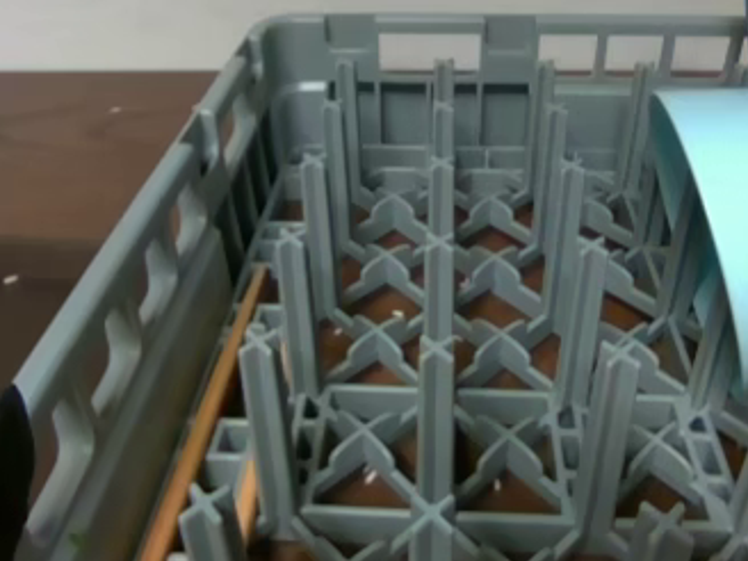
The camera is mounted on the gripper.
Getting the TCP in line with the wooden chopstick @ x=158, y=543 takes 8.2 cm left and 13.8 cm down.
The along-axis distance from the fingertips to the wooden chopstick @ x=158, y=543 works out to 9.6 cm.
